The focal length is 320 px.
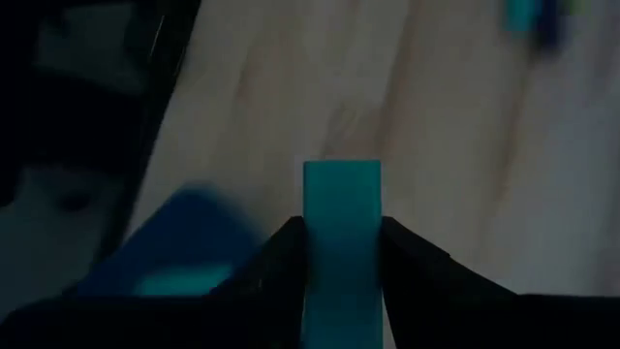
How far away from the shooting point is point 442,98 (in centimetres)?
30.8

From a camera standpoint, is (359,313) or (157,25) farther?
(157,25)

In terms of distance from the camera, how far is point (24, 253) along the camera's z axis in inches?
10.69

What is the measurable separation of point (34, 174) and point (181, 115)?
137 millimetres

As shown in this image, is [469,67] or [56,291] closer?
[56,291]

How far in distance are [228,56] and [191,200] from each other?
13.7 cm

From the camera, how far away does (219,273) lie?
249 mm

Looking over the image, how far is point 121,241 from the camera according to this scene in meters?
0.277

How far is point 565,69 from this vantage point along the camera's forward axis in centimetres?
32.0

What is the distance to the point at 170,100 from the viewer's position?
28.8cm

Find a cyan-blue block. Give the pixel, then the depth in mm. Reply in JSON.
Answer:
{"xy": [341, 189], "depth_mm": 94}

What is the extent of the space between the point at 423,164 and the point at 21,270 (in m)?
0.372

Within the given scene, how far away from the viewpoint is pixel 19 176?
275 millimetres

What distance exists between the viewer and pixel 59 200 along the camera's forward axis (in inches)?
10.85

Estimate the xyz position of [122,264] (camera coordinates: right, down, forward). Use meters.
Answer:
(-0.144, 0.067, 0.238)

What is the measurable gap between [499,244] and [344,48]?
24.1 cm

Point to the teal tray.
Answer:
(179, 233)

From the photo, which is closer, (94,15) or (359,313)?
(359,313)

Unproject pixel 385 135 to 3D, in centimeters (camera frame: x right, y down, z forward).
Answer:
(6.9, -3.8, 30.1)
